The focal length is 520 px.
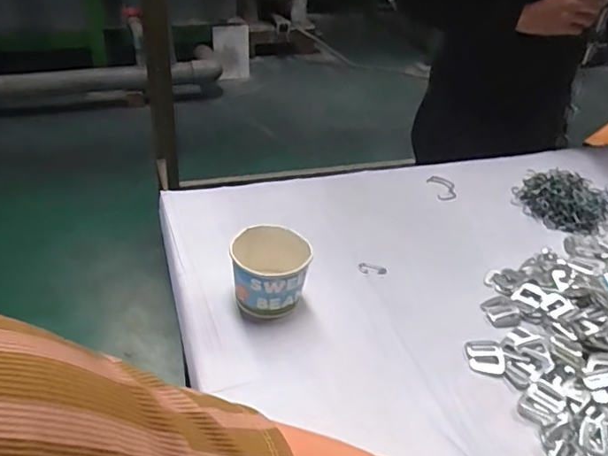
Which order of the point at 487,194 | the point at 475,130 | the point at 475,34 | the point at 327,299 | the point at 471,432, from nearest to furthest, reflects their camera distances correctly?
the point at 471,432, the point at 327,299, the point at 487,194, the point at 475,34, the point at 475,130

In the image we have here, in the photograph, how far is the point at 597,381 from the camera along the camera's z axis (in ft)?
1.79

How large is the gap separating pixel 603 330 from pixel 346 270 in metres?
0.30

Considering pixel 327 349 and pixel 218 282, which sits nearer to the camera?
pixel 327 349

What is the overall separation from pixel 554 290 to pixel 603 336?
85 millimetres

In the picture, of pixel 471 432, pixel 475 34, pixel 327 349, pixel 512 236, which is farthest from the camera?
pixel 475 34

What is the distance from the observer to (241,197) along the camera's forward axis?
809mm

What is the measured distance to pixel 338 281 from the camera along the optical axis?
67.4cm

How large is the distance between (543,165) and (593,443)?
574mm

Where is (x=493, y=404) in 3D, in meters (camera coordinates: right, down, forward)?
(0.194, 0.182, 0.538)

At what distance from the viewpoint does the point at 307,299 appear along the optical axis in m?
0.63

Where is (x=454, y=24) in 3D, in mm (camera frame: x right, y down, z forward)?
(311, -420, 1151)

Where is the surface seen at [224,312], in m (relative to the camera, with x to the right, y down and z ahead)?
(-0.095, 0.101, 0.611)

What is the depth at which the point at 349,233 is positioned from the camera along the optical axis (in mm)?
740

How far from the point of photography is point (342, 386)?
0.54 metres

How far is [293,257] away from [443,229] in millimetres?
284

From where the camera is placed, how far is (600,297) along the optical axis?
64.6 centimetres

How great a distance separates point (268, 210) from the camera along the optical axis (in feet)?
2.57

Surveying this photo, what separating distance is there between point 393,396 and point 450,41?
2.914 feet

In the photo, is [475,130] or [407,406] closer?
[407,406]

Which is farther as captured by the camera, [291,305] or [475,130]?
[475,130]

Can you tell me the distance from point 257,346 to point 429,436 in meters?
0.20

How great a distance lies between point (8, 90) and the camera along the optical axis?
2.48m
